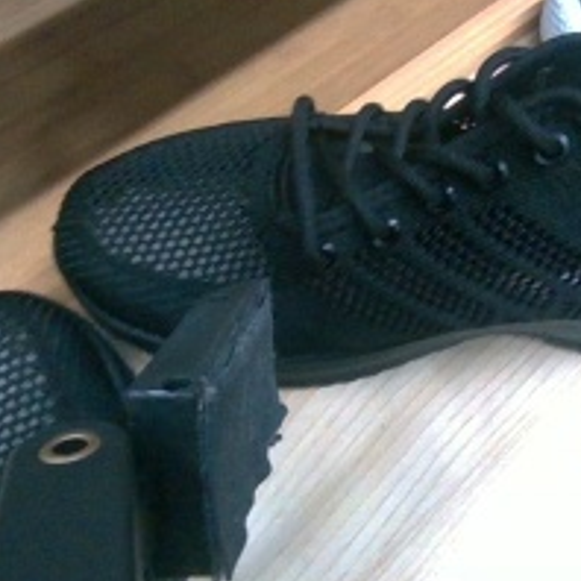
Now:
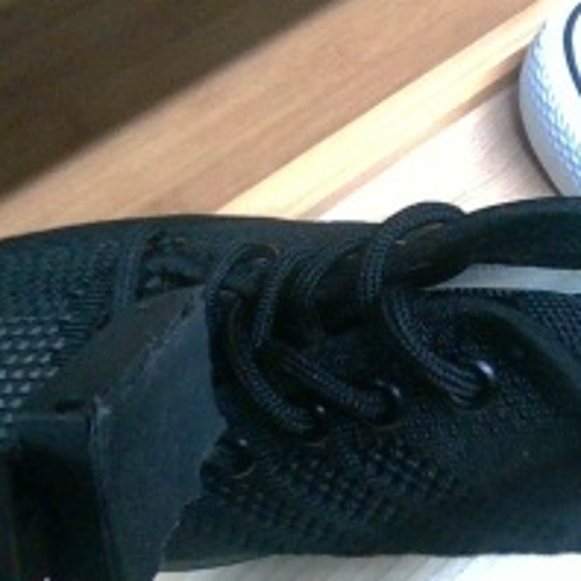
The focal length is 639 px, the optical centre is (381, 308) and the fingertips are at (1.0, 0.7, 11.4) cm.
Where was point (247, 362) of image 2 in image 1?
[400, 160]
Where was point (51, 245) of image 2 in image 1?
[218, 129]
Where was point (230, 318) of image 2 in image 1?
[378, 144]
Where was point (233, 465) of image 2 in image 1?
[381, 246]
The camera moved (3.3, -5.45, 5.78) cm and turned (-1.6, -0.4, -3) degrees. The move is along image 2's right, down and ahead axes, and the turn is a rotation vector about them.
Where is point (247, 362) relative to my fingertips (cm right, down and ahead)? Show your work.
In image 1: (400, 160)
Lens distortion: small
Corrected for the turn = (400, 160) rotated by (1.6, 0.4, 3) degrees = (413, 142)
Shift in y = 142 - 362 = -220 px
Pixels from centre = 142 - 308 = -166 px
Depth = (focal length × move down - pixels from centre × move ahead) / shift = (639 × (-5.45) - (-166) × 5.78) / (-220) = (-3482.55 - (-959.48)) / (-220) = -2523.07 / (-220) = 11.5 cm
Right of the camera = (x - centre x) × depth / focal length = (247 - 381) × 11.5 / 639 = -2.4 cm
Down from the camera = (y - centre y) × depth / focal length = (362 - 308) × 11.5 / 639 = 1.0 cm
Offset = (right, down, depth) - fingertips = (-2.4, 1.0, 11.5) - (1.0, 0.7, 11.4) = (-3.4, 0.3, 0.1) cm
Is that point where the fingertips would close? maybe
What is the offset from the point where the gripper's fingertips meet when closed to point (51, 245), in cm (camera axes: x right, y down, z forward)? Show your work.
In image 1: (218, 129)
Lens distortion: small
Corrected for the turn = (218, 129) rotated by (1.6, 0.4, 3) degrees = (232, 102)
Shift in x = 232 - 51 = 181 px
Pixels from centre = 232 - 381 = -149 px
Depth = (focal length × move right - pixels from centre × move ahead) / shift = (639 × 3.3 - (-149) × 5.78) / 181 = (2108.7 - (-861.22)) / 181 = 2969.92 / 181 = 16.4 cm
Right of the camera = (x - centre x) × depth / focal length = (51 - 381) × 16.4 / 639 = -8.5 cm
Down from the camera = (y - centre y) × depth / focal length = (245 - 308) × 16.4 / 639 = -1.6 cm
Offset = (right, down, depth) - fingertips = (-8.5, -1.6, 16.4) - (1.0, 0.7, 11.4) = (-9.5, -2.3, 5.0) cm
Is that point where the fingertips would close? no
